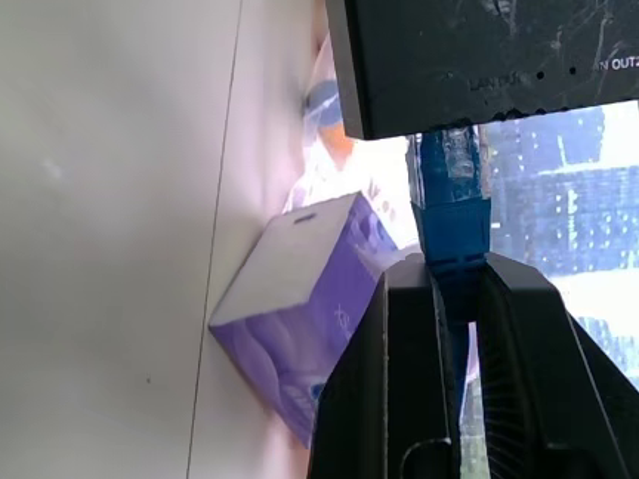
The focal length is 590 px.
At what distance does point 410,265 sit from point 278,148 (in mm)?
290

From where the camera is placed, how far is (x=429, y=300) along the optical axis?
7.9cm

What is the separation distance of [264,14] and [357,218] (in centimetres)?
16.8

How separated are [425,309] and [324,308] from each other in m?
0.187

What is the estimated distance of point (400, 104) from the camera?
0.076m

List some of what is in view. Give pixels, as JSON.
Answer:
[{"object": "blue ethernet cable", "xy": [447, 185]}]

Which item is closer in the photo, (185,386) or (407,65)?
(407,65)

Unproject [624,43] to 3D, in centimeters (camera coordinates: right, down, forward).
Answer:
(4.2, -2.7, 7.7)

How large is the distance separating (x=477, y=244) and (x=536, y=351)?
24 mm

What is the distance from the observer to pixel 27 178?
180 millimetres

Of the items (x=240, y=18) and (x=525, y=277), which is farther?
(x=240, y=18)

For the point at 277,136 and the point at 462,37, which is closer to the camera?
the point at 462,37

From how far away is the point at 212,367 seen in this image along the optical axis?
0.268 meters

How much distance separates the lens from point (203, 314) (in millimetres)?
268

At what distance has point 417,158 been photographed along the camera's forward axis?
0.271 ft

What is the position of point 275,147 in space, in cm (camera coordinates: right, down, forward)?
(-2.7, -5.8, 36.7)

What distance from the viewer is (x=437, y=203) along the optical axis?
0.085 meters

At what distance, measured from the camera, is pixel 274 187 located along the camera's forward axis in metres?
0.360
